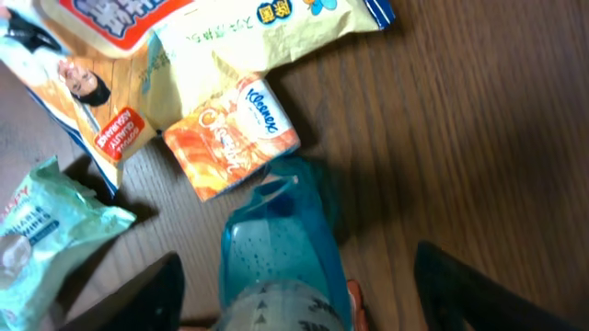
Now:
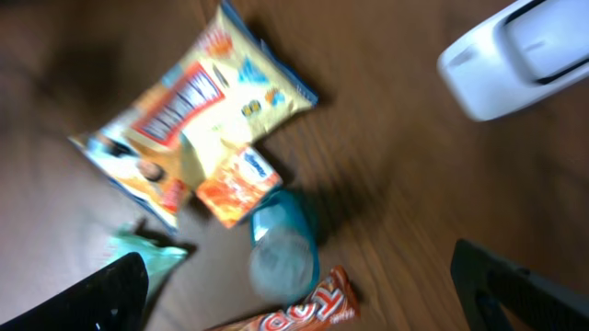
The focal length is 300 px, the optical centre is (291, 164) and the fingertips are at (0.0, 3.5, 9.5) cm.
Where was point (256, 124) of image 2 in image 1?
[277, 42]
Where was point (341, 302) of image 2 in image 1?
out of view
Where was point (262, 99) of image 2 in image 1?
[298, 1]
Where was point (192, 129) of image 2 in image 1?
[171, 28]
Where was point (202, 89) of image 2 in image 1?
out of view
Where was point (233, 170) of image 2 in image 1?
[226, 112]
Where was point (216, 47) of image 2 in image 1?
out of view
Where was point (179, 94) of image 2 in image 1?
out of view
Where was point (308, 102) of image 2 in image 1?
[374, 23]
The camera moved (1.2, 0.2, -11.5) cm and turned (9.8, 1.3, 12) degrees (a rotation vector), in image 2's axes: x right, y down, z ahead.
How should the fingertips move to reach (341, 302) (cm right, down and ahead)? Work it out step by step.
Same point in image 1: out of view, so can't triangulate
Depth ≈ 28.9 cm
Right of the camera ≈ 4.9 cm
Down from the camera ≈ 13.5 cm
From the fingertips = (right, down, depth) − fingertips = (4.9, 13.5, 28.9) − (0.0, 3.5, 9.5) = (4.9, 10.0, 19.4) cm
Is that point where the fingertips would close? no
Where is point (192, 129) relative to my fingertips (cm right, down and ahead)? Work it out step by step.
Same point in image 1: (171, 28)
Lens distortion: small
With the camera's turn undone = (171, 28) rotated by (-9.8, -1.3, -12) degrees = (150, 111)
Shift in x = 150 − 192 = -42 px
Pixels from centre = 150 − 291 = -141 px
Depth = (focal length × move right − pixels from centre × move ahead) ÷ shift = (300 × 1.2 − (-141) × (-11.5)) ÷ (-42) = (360 − 1621.5) ÷ (-42) = -1261.5 ÷ (-42) = 30.0 cm
Right of the camera = (x − centre x) × depth ÷ focal length = (192 − 291) × 30.0 ÷ 300 = -9.9 cm
Down from the camera = (y − centre y) × depth ÷ focal length = (129 − 164) × 30.0 ÷ 300 = -3.5 cm
From the fingertips = (right, down, depth) − fingertips = (-9.9, -3.5, 30.0) − (0.0, 3.5, 9.5) = (-9.9, -7.0, 20.5) cm
Is that point where the fingertips would close? no
